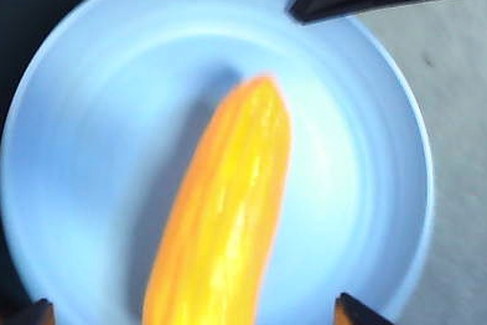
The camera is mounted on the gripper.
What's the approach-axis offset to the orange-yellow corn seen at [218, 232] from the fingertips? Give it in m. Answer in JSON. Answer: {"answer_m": 0.113}
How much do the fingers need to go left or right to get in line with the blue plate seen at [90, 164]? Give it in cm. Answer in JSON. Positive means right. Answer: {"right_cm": -5.5}
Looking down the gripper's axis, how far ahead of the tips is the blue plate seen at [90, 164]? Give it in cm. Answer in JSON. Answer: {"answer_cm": 16.5}
